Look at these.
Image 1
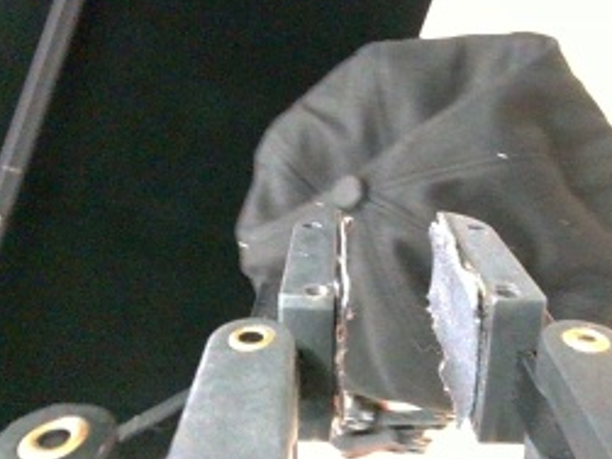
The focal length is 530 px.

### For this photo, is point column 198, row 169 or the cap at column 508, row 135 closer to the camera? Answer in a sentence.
Weighing point column 198, row 169 against the cap at column 508, row 135 for camera distance, the nearer is the cap at column 508, row 135.

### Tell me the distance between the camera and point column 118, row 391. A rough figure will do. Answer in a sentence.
From where the picture was taken, point column 118, row 391 is about 4 feet away.

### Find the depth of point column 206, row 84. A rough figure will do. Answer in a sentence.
The z-distance from the camera to point column 206, row 84 is 4 feet.

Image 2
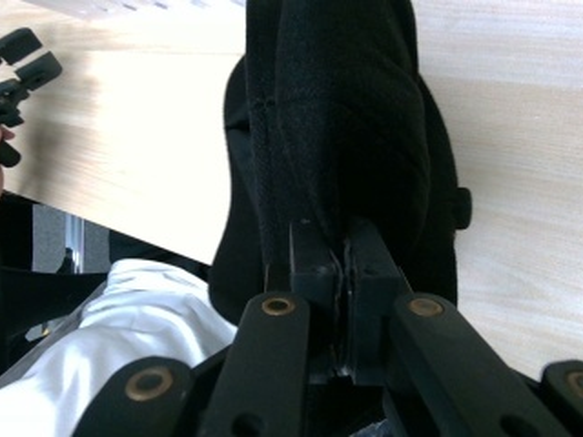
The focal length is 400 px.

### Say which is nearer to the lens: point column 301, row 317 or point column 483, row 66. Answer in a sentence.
Comparing point column 301, row 317 with point column 483, row 66, the nearer to the camera is point column 301, row 317.

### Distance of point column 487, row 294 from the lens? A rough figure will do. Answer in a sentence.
Point column 487, row 294 appears at a camera distance of 1 foot.

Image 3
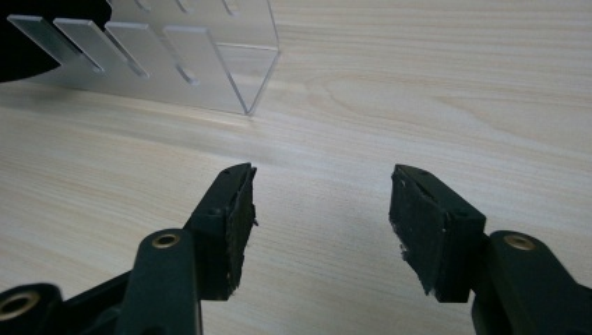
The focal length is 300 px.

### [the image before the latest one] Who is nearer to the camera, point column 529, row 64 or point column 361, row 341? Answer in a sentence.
Weighing point column 529, row 64 against point column 361, row 341 for camera distance, the nearer is point column 361, row 341.

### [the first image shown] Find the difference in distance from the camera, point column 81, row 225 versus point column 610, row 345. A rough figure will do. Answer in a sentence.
From the viewpoint, point column 81, row 225 is farther than point column 610, row 345 by approximately 4 feet.

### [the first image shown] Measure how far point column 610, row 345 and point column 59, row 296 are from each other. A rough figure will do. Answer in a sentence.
The distance separating point column 610, row 345 and point column 59, row 296 is roughly 4 feet.

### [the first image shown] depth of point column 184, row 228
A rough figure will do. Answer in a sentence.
Measured from the camera, point column 184, row 228 is 4 feet away.

